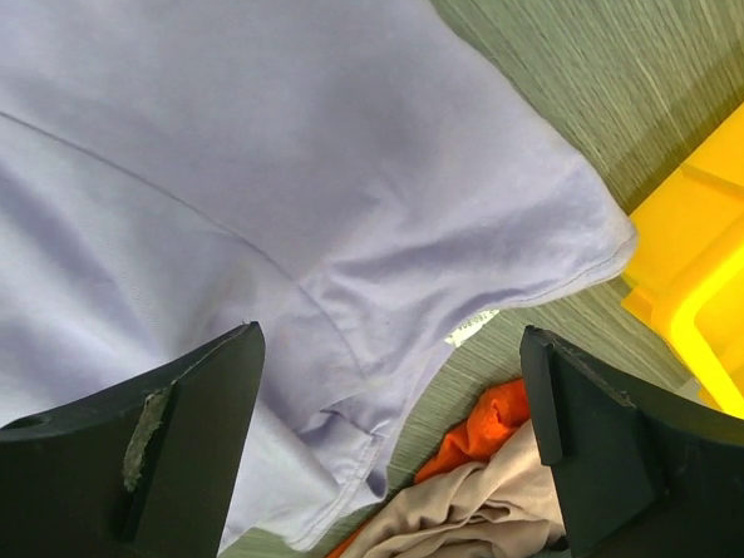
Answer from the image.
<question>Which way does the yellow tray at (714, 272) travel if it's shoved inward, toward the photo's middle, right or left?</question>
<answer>Left.</answer>
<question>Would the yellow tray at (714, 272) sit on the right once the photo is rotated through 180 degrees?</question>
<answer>No.</answer>
